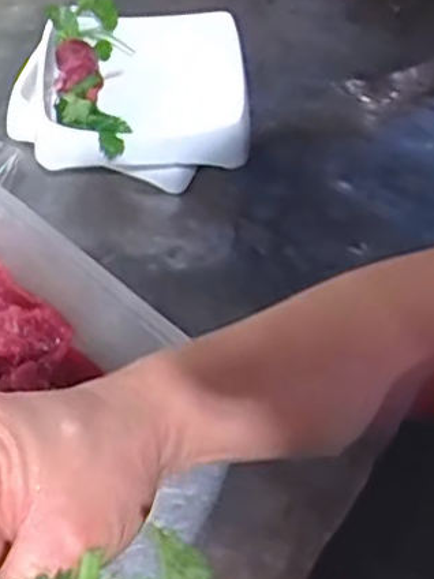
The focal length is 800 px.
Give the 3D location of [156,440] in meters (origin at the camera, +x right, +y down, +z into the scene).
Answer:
(-0.022, 0.053, 0.284)

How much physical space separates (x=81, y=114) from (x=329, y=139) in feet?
0.682

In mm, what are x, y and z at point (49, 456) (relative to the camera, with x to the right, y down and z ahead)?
(-52, 52, 249)

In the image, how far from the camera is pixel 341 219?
2.062 feet

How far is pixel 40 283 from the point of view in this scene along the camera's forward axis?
1.658ft

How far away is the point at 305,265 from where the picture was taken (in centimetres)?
60.4

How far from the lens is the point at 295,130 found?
0.657 m

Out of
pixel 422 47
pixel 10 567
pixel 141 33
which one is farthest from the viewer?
pixel 422 47

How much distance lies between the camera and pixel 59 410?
26.1cm

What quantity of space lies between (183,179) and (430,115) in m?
0.206

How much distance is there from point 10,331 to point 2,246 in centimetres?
5.6

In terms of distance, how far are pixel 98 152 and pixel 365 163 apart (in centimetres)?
21.6

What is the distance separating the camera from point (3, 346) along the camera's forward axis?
1.610ft

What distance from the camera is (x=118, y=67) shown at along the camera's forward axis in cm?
60.3

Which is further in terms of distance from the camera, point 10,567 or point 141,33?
point 141,33

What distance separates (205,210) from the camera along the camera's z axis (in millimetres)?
615

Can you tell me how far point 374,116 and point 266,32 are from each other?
12.0 cm

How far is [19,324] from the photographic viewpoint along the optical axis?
1.694 ft

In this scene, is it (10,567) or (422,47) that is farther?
(422,47)

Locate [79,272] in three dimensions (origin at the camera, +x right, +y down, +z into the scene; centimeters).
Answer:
(-8.0, -1.0, 46.0)

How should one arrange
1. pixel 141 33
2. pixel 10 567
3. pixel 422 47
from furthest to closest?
pixel 422 47 > pixel 141 33 > pixel 10 567

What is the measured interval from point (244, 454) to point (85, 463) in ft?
0.285
